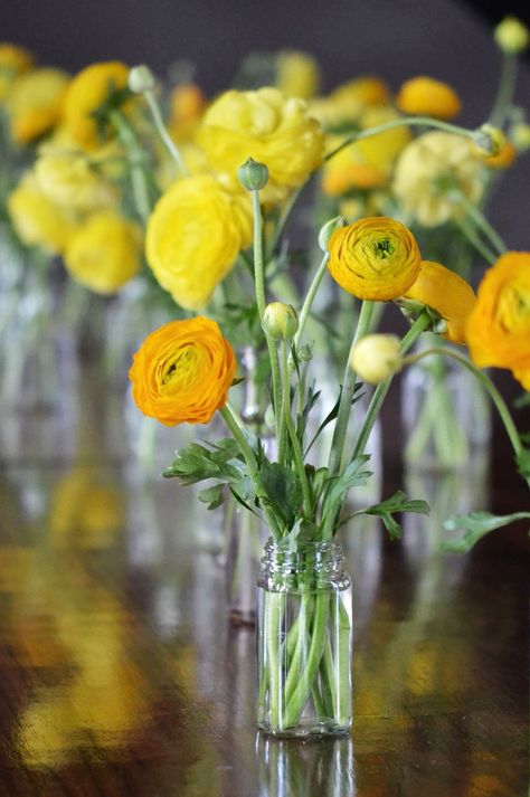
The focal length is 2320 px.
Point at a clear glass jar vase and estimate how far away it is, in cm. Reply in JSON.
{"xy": [304, 639], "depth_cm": 113.2}
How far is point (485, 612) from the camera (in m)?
1.398
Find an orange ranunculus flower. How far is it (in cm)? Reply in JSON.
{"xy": [182, 372], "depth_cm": 106.6}
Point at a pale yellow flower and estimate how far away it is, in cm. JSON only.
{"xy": [437, 177], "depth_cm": 162.9}
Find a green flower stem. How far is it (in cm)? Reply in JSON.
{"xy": [262, 307], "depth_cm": 112.8}
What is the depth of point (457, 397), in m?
1.993
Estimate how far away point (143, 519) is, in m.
1.743
